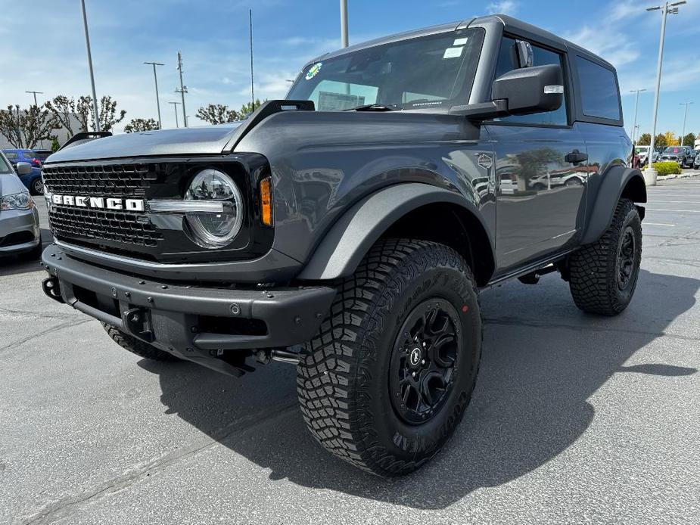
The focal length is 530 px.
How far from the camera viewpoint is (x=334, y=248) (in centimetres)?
181

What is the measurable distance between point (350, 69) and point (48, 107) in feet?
160

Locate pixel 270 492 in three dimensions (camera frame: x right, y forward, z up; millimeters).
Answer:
(-308, 2049, -893)

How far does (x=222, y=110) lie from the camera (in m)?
49.9

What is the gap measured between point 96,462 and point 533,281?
2.97 meters

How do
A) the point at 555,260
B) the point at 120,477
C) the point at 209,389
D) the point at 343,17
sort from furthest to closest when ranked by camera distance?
the point at 343,17, the point at 555,260, the point at 209,389, the point at 120,477

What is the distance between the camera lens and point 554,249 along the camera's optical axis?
3361 millimetres

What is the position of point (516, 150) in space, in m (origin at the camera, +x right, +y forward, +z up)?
(0.88, 2.79, 0.59)

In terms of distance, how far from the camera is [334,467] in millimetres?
2209

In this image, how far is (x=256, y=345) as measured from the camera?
68.0 inches

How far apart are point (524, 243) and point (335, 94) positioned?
1434mm

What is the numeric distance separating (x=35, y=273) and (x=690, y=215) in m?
11.9

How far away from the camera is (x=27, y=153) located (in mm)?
20406

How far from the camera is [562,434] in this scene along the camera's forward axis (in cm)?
242

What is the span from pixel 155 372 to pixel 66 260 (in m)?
1.08

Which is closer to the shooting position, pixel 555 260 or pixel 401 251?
pixel 401 251

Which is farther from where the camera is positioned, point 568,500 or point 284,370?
point 284,370

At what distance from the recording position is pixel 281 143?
1758mm

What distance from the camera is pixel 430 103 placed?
8.64 feet

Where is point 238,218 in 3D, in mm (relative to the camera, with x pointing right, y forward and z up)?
(-375, 1768, 148)

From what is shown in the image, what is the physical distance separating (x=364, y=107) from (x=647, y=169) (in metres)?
27.6

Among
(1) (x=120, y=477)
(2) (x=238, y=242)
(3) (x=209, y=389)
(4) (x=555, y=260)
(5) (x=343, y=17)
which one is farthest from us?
(5) (x=343, y=17)
